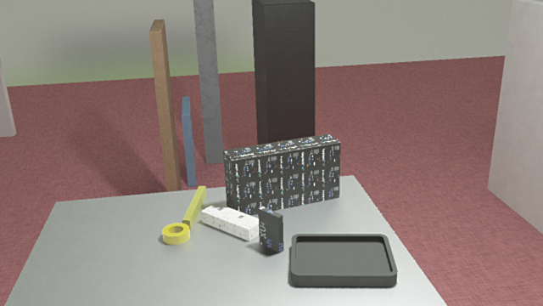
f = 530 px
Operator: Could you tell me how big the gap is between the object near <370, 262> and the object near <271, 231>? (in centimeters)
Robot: Around 1.6 centimeters
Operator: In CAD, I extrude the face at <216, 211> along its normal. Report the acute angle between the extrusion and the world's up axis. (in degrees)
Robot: Around 1 degree
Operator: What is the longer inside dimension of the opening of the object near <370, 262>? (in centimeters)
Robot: Around 17.3 centimeters
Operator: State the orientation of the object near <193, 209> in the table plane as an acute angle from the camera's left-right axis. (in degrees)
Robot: Around 85 degrees
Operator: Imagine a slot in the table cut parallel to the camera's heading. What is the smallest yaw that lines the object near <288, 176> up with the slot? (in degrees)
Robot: Around 70 degrees
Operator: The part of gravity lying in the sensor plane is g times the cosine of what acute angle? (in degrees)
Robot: Around 22 degrees
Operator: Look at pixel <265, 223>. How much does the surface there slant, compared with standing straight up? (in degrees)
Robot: Around 0 degrees
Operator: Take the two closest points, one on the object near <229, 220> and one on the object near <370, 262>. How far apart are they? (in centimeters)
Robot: Around 8.2 centimeters
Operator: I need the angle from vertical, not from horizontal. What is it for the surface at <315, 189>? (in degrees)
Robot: Around 0 degrees
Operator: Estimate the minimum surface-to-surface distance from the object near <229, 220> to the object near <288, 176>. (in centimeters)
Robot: Around 0.7 centimeters
